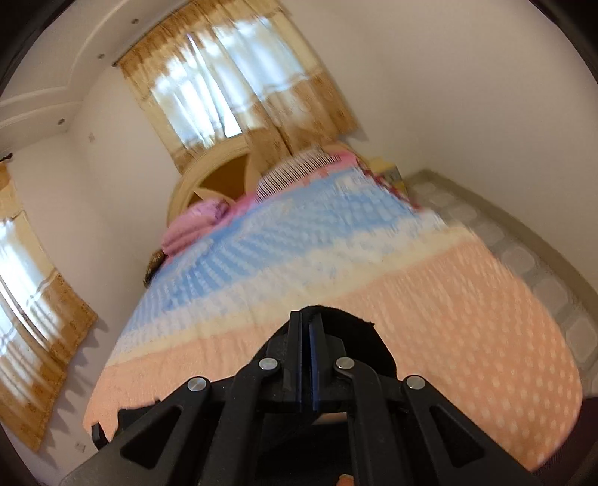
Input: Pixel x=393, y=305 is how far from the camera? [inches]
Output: 13.9 inches
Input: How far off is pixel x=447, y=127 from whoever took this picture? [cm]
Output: 110.1 centimeters
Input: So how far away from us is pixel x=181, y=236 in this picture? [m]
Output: 1.585 meters
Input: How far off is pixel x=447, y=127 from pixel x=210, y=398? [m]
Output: 1.704 meters
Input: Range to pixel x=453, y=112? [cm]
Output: 94.8 centimeters
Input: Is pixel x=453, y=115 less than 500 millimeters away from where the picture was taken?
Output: no
